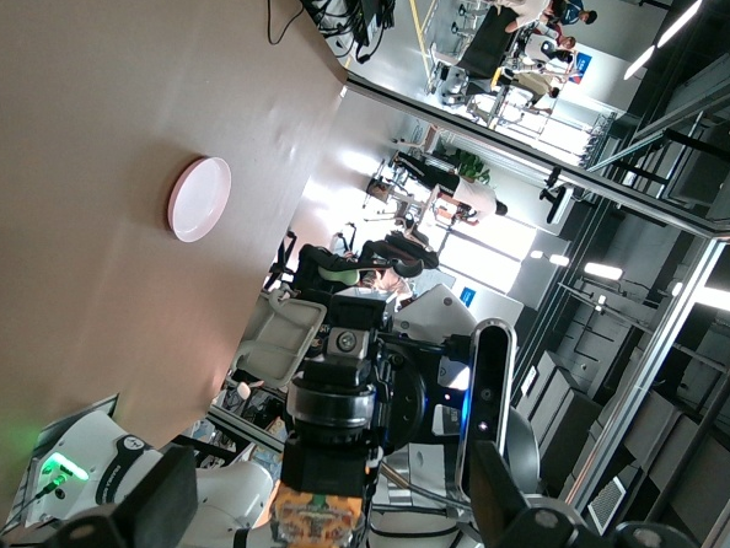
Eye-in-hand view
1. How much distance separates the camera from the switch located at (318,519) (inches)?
10.3
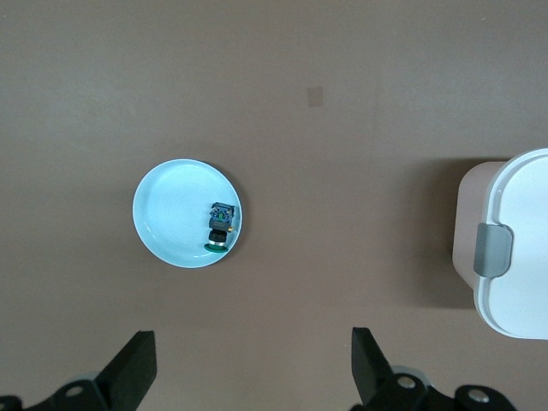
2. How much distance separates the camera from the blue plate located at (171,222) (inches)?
22.4
